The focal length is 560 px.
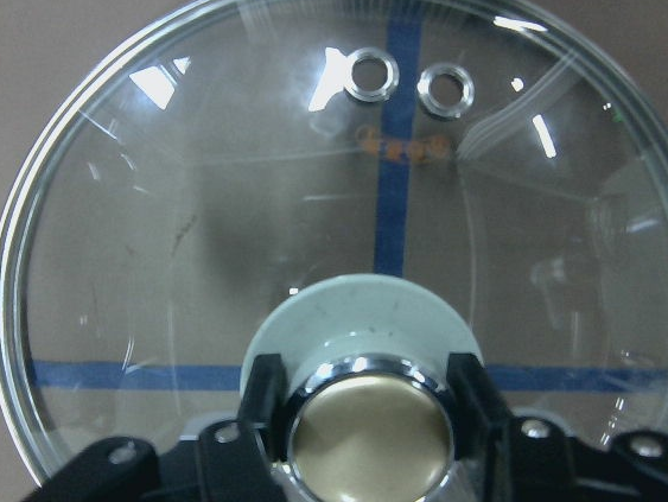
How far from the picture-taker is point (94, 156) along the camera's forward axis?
19.0 centimetres

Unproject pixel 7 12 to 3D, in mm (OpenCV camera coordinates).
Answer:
(-105, -77, 176)

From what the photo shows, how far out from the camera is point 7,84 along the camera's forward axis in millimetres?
181

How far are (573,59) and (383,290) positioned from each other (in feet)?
0.36

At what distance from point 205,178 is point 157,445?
10.7 centimetres

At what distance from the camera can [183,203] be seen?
195 mm

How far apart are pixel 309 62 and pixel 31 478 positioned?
0.633ft

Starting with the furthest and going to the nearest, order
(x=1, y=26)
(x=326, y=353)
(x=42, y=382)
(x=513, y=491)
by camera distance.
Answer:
1. (x=42, y=382)
2. (x=1, y=26)
3. (x=326, y=353)
4. (x=513, y=491)

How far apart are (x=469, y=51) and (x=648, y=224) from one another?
0.09 metres

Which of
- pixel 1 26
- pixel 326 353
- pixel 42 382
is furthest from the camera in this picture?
pixel 42 382

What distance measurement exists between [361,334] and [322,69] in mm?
94

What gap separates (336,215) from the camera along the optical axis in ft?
0.65

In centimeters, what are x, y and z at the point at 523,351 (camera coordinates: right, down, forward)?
(7.0, 3.7, 20.7)

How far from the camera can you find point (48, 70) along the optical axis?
0.18 metres

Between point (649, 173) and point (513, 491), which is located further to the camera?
point (649, 173)

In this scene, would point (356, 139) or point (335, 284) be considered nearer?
point (335, 284)

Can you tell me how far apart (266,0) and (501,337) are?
143mm

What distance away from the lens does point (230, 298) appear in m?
0.20

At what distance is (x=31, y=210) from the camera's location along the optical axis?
0.19m

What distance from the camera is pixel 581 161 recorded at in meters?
0.19

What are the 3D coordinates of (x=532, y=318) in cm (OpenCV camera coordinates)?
(7.2, 2.5, 20.3)

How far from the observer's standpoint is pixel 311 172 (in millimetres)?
194
